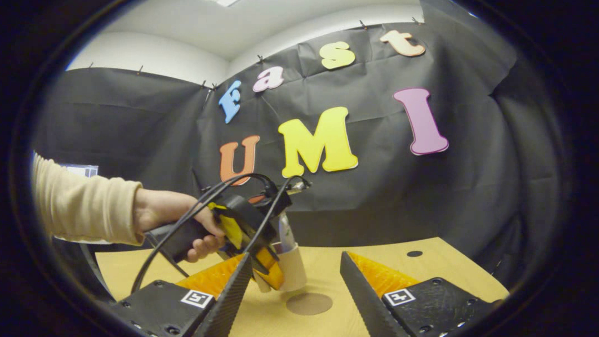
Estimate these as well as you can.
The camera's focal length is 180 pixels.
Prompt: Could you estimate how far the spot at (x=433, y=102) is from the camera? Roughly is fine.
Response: Approximately 487 millimeters.

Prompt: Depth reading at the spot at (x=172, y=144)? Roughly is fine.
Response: Approximately 983 millimeters.

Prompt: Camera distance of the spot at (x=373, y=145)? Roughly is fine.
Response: I'd say 611 millimeters.

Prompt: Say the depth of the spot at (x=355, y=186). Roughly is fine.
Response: It's roughly 621 millimeters from the lens.

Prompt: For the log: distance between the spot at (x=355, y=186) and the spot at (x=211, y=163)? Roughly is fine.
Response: Roughly 894 millimeters.

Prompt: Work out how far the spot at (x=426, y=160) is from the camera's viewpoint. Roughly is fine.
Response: About 493 millimeters from the camera.

